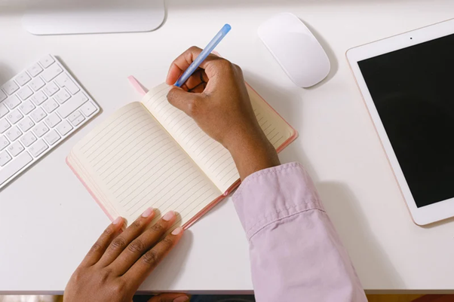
Could you estimate how far the white computer mouse is from the camera?
=> ~78.5 cm
how far is the lined notebook page seen at 203,142 from the shirt cuff seen at 274,196 in real life
=> ~12.7 cm
Need depth of the pink notebook cover from the camera.
=> ~72.2 cm
How far is the shirt cuff from me, looking through this camera?
=> ~68.0 cm
How far off is the blue pen from whoever took this picture?
=> ~72.5 cm
Find the depth of the lined notebook page seen at 203,142.
=> ~74.7 cm
What's the distance to the open notebook from the camera position?
=> ~73.8 cm
In this photo, does the point at 324,41 lie less than 36 cm from the point the shot was taken from?
=> no
